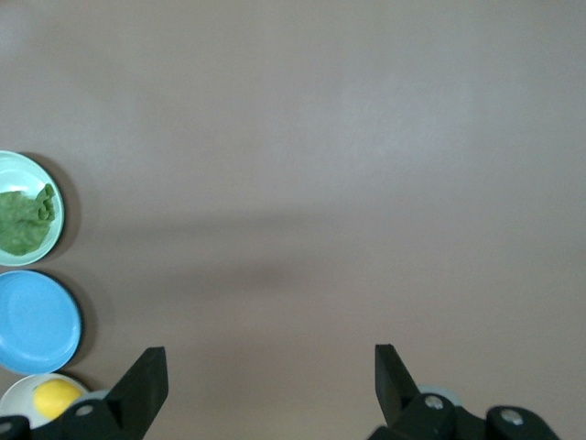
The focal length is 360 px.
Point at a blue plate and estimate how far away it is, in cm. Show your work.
Pixel: (39, 313)
Edge pixels: (40, 274), (40, 373)
Span in the image = 373 - 274 = 99 px
Physical span ≈ 18.6 cm
Depth = focal length · physical span / span in the image = 360 · 18.6 / 99 = 67.6 cm
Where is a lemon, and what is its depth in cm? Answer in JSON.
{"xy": [53, 396], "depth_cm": 61.8}
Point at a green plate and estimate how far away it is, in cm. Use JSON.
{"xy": [23, 174], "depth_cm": 61.1}
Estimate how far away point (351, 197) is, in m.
0.573
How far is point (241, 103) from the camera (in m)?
0.569
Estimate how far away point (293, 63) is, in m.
0.553
